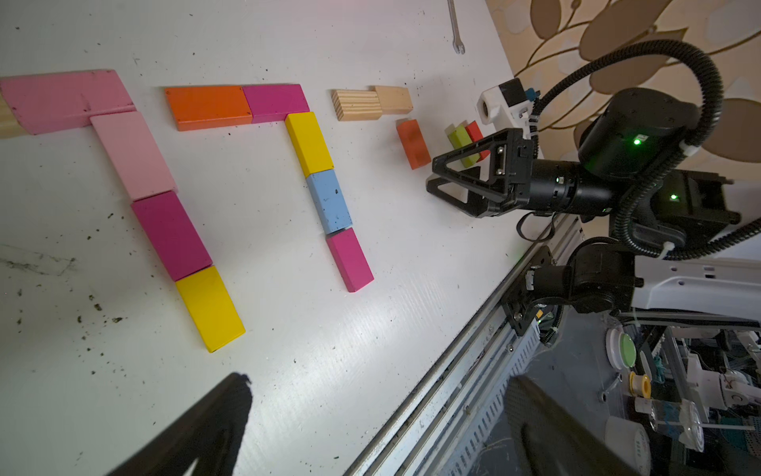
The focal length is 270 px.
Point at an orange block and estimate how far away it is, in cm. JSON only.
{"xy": [204, 106], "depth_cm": 22.8}
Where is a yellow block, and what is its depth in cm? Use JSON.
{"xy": [202, 290], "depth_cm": 20.6}
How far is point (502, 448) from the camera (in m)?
0.371
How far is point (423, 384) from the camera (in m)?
0.323
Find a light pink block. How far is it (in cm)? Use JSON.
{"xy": [64, 100], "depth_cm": 18.1}
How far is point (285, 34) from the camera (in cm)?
29.7
